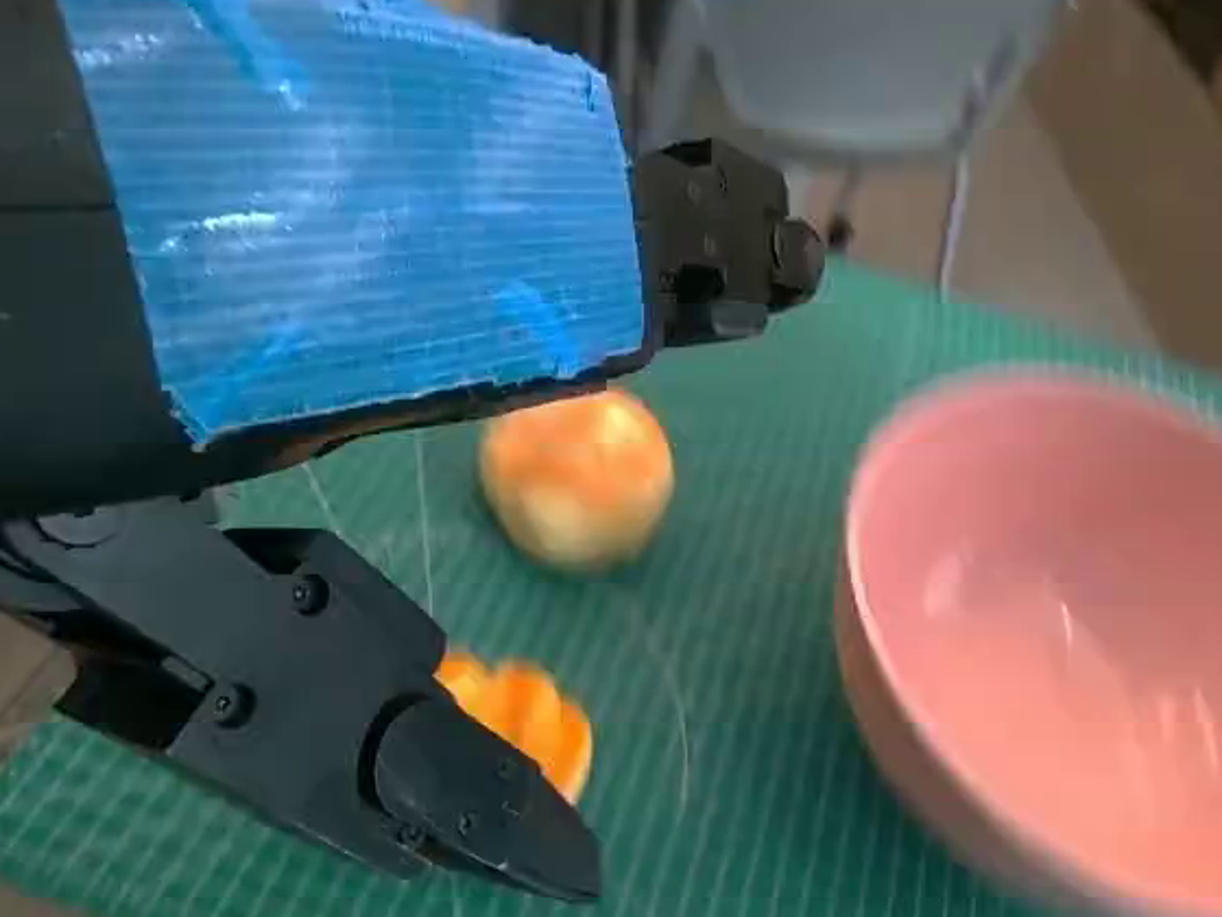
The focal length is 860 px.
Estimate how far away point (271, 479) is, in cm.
35.0
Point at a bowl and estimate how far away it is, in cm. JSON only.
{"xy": [1098, 599], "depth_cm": 34.2}
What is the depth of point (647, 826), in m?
0.292
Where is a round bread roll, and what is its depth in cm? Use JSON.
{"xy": [574, 470], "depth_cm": 32.2}
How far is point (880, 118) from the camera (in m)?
0.972
